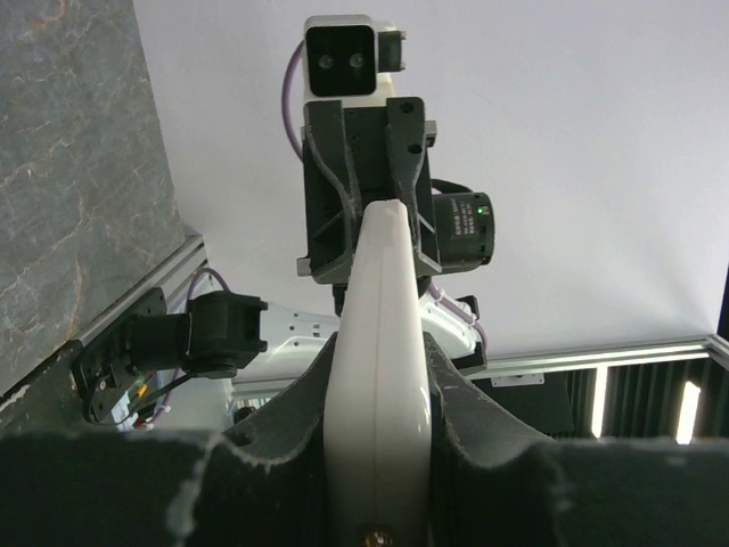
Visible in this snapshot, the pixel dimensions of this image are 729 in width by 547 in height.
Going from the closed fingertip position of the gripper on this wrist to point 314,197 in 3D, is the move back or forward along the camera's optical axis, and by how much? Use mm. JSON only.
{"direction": "forward", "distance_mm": 120}

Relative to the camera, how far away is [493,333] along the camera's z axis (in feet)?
3.000

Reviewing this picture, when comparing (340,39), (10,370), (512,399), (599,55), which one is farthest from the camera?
(512,399)

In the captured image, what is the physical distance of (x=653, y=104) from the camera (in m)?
0.760

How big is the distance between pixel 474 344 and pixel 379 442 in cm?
52.3

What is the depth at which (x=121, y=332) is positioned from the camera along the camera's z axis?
1.762ft

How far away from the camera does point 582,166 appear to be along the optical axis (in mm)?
798

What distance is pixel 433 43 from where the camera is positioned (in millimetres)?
737

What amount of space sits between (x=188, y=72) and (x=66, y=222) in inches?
14.56

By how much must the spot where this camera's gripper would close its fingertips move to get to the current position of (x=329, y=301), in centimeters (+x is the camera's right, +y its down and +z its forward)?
(-6.6, 3.0, 73.0)

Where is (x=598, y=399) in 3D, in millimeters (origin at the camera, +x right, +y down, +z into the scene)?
(1864, 1003, 3795)

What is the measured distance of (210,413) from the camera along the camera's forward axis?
0.798 metres

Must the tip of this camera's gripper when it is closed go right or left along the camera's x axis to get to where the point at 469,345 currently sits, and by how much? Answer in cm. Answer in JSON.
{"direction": "right", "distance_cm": 11.7}

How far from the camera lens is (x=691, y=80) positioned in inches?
29.34

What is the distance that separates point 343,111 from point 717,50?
2.494ft

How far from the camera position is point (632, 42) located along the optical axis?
28.67 inches

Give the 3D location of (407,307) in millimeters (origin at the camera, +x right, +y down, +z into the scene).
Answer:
(9, 7, 107)

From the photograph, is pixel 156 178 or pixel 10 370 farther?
pixel 156 178

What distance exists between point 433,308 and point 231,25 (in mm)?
530

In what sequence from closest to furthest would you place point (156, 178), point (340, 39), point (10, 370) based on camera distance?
point (340, 39) → point (10, 370) → point (156, 178)

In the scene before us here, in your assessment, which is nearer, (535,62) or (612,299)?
(535,62)

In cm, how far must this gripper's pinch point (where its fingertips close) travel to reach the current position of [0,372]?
36.7

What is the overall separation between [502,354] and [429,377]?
87.9cm

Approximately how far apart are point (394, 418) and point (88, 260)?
0.518m

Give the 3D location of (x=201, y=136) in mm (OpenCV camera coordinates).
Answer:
(-254, -215, 779)

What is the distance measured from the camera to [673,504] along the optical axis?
30mm

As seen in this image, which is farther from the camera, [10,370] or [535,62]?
[535,62]
